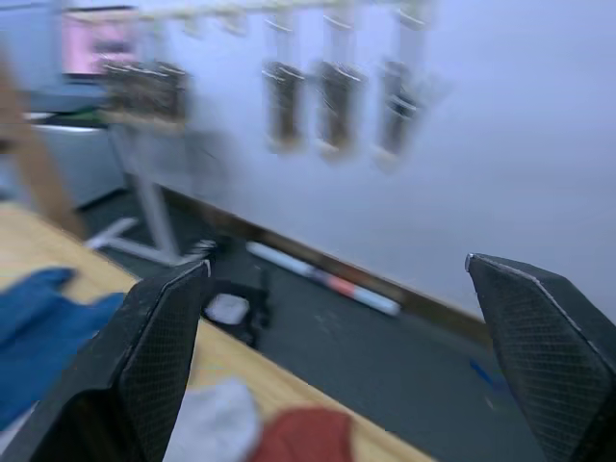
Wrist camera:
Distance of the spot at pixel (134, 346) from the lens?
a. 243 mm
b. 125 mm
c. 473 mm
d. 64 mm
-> d.
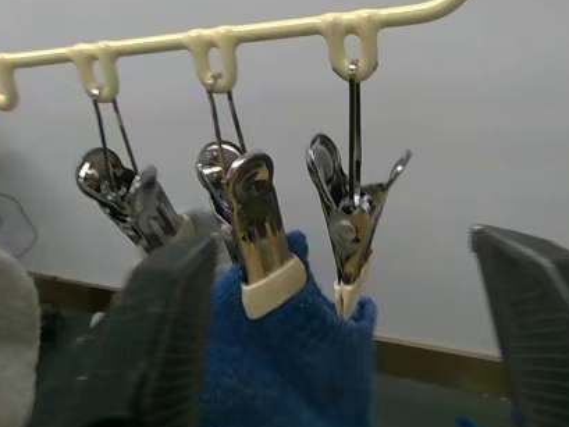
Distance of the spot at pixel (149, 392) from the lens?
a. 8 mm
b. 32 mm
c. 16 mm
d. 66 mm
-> d.
